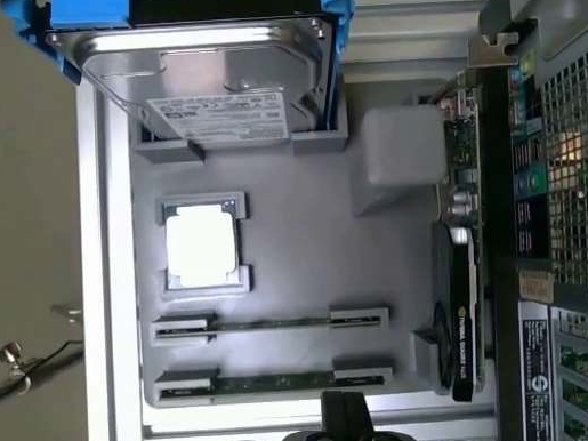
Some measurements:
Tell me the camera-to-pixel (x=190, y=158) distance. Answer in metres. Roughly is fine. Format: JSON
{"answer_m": 0.29}
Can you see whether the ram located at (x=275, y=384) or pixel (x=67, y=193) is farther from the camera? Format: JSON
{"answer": "pixel (x=67, y=193)"}
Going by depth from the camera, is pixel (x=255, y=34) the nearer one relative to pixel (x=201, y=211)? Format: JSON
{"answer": true}
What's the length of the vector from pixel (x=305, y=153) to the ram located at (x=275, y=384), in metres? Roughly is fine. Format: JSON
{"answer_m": 0.15}
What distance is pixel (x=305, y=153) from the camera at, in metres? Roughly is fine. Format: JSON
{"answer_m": 0.30}
